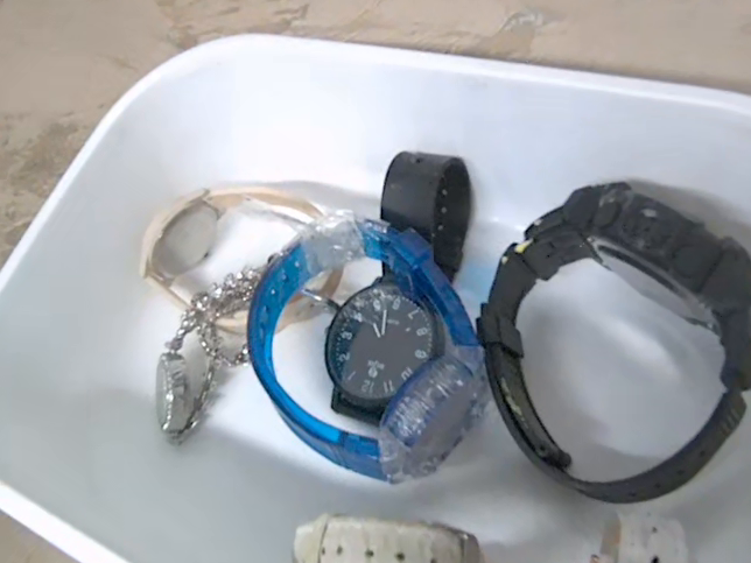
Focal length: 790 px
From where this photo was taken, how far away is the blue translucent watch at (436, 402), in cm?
22.0 centimetres.
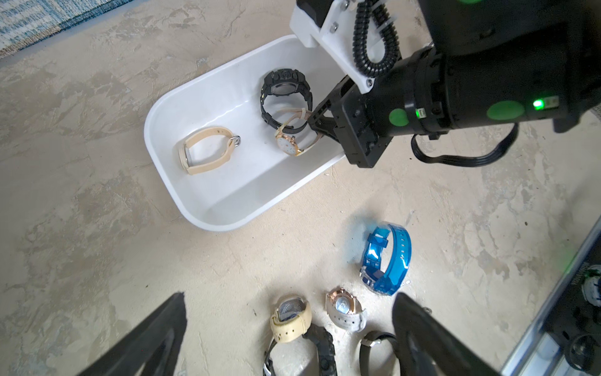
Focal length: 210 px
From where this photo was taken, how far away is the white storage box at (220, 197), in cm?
27.2 centimetres.
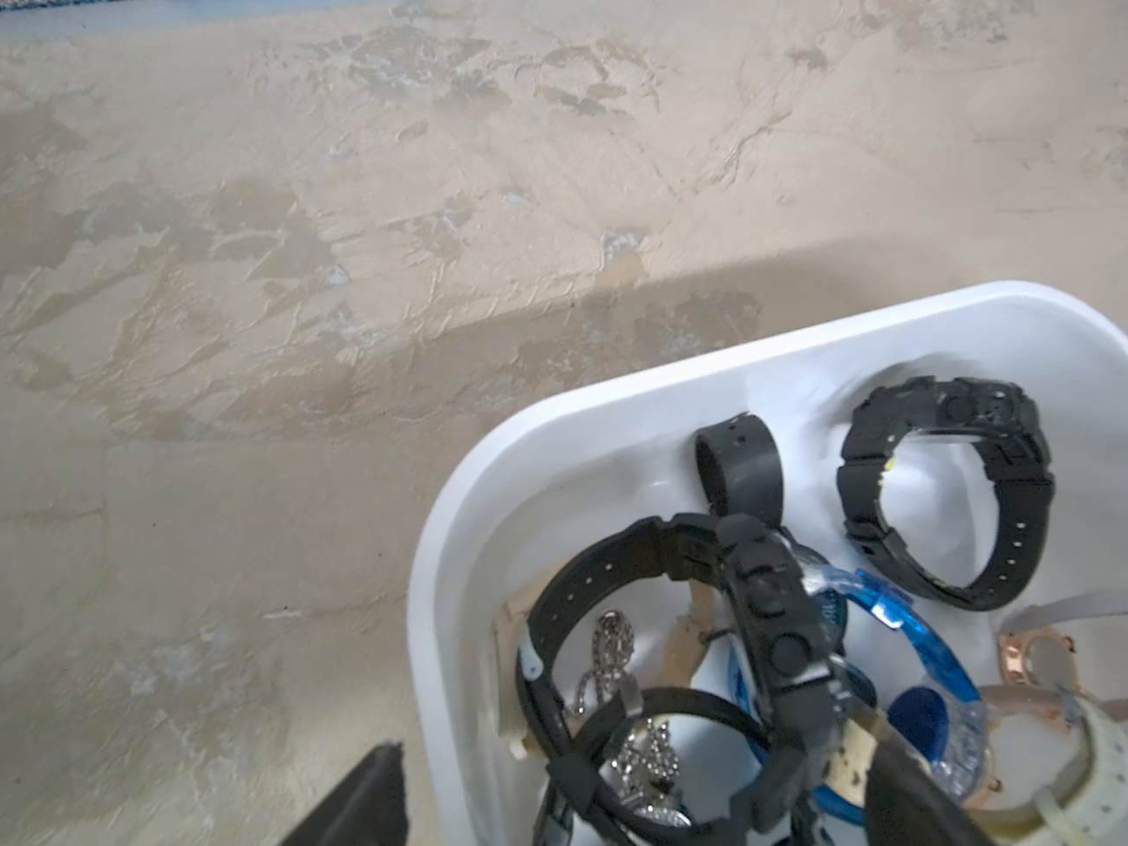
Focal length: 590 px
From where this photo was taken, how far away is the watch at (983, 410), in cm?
19.1 centimetres.
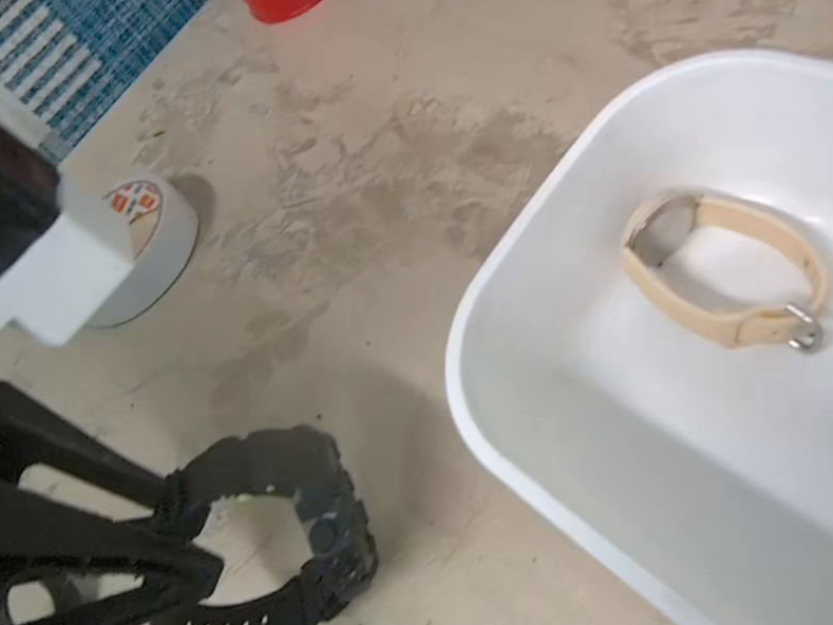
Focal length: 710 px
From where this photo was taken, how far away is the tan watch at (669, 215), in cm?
28.1 centimetres.
